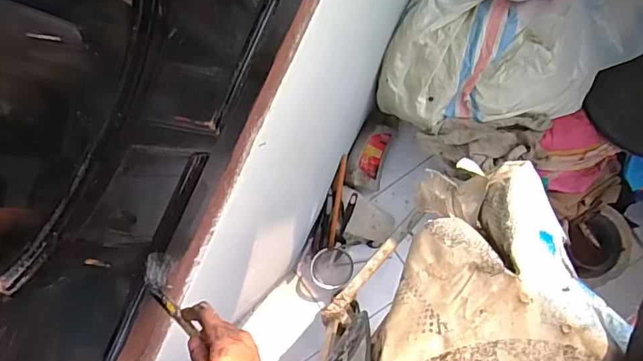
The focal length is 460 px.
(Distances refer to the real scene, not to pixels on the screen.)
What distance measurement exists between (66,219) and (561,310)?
1.382ft

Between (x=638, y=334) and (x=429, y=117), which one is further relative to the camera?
(x=429, y=117)

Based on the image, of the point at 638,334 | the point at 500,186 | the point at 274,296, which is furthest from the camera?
the point at 274,296

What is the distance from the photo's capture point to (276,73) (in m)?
0.590

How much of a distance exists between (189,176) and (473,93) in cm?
78.8

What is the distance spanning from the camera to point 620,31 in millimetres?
979

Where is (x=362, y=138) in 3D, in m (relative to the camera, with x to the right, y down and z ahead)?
(0.119, -0.120, 1.321)

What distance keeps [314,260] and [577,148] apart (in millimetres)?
806

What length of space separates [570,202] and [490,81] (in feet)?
1.223

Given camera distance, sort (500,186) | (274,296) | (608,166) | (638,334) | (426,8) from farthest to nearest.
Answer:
(274,296), (608,166), (426,8), (500,186), (638,334)

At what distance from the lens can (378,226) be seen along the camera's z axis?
1.384m

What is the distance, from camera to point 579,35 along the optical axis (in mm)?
987

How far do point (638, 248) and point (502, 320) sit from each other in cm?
101.3

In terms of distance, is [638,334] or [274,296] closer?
[638,334]

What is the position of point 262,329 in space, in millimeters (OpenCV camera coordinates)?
(-193, 491, 1526)

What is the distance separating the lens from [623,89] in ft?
3.711

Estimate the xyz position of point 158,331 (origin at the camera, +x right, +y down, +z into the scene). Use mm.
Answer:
(-215, 200, 624)

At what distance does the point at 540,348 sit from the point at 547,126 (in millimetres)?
812

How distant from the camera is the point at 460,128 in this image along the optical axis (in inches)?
44.24

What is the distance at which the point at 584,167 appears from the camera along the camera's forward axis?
1.121m

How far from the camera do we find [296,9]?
554 mm

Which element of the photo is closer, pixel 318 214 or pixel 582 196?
pixel 582 196

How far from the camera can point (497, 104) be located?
108.2cm
